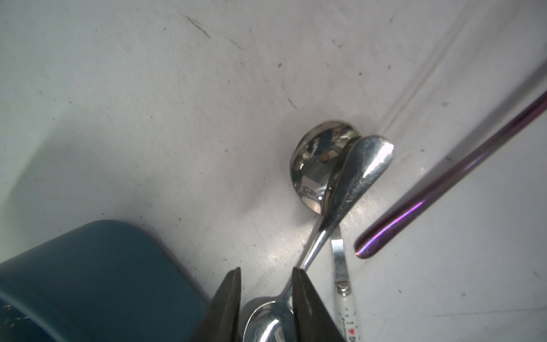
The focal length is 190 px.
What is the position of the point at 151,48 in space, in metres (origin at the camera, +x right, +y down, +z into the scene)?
(-0.060, -0.061, 0.101)

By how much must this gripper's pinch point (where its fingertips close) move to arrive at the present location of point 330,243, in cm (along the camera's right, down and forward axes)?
(3.8, -1.1, 1.8)

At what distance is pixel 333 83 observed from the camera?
89 mm

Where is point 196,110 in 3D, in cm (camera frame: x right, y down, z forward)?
(-3.8, -3.1, 10.6)

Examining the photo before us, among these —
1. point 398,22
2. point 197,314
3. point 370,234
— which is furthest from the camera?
point 197,314

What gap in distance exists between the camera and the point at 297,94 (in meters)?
0.094

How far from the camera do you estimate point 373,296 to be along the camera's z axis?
119 mm

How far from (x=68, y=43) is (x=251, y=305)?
0.633 ft

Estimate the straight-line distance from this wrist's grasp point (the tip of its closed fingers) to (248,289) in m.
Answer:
0.052

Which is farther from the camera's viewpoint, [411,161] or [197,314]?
[197,314]

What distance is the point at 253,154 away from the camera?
10.7cm

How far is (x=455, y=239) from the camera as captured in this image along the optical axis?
99mm

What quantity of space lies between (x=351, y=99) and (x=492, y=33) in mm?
54

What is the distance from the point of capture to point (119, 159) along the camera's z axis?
0.413 feet

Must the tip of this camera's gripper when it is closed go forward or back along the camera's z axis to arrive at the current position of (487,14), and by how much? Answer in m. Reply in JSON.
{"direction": "back", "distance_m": 0.022}

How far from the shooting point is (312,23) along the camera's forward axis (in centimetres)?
8.4

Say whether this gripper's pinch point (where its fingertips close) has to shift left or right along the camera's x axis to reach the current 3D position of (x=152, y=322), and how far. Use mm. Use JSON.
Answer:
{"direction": "left", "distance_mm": 62}

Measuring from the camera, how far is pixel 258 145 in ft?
0.344

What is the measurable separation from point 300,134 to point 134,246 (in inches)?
4.79

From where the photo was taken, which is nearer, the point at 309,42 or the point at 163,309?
the point at 309,42

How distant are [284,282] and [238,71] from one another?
0.124 metres

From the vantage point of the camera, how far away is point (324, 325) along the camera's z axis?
2.45 inches

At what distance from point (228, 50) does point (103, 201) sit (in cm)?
13.4

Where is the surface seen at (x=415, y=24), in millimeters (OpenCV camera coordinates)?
(61, -55, 78)

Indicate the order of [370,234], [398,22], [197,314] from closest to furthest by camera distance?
[398,22] < [370,234] < [197,314]

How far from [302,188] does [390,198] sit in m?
0.047
